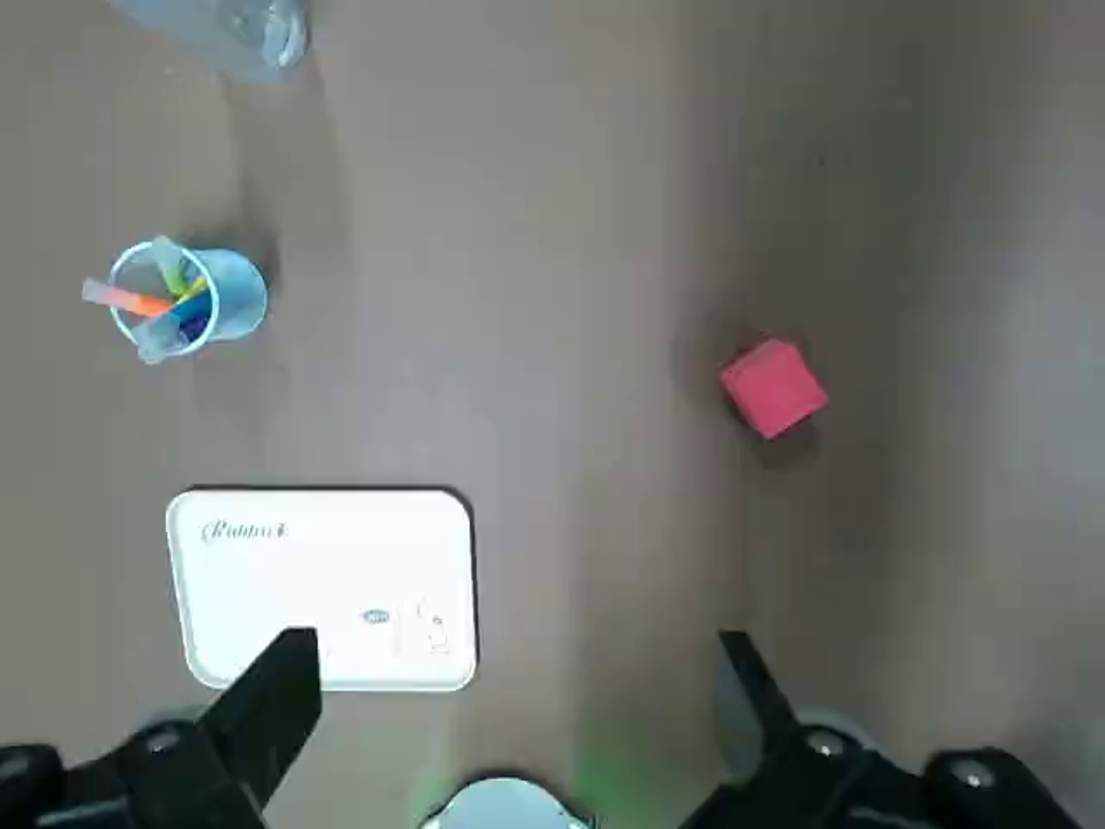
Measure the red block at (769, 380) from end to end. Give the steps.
Physical size ≈ 7.1 cm
Endpoints: (751, 352), (796, 422)
Size in pixels = √((796 − 751)² + (422 − 352)²) = 83 px
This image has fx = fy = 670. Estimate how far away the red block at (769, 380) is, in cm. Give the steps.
Distance = focal length × physical size ÷ size in pixels = 670 × 7.1 ÷ 83 = 57.3 cm
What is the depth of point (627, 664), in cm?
69.6
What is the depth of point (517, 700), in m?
0.71
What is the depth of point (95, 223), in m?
0.61
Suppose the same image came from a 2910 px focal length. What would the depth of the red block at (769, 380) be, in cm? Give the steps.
Distance = focal length × physical size ÷ size in pixels = 2910 × 7.1 ÷ 83 = 248.9 cm
